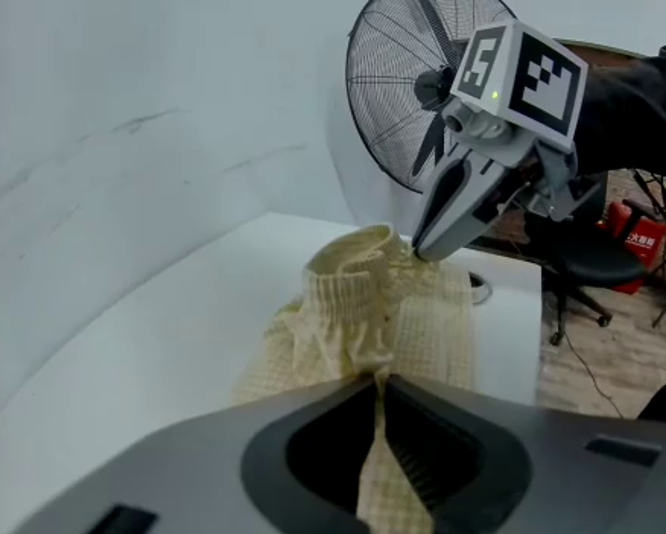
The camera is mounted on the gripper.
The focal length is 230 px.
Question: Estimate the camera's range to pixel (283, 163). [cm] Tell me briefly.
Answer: Pixel (283, 163) appears at a camera distance of 59.1 cm.

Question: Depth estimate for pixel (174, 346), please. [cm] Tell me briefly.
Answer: Seen from the camera, pixel (174, 346) lies at a depth of 26.3 cm.

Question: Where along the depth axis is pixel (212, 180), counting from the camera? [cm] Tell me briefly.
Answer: Pixel (212, 180) sits 47.2 cm from the camera.

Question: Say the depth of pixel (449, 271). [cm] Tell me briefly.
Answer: The range from the camera to pixel (449, 271) is 23.6 cm.

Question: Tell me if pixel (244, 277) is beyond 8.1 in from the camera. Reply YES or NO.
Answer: YES

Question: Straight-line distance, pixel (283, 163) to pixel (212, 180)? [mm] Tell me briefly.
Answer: The segment joining pixel (283, 163) and pixel (212, 180) has a length of 198 mm.

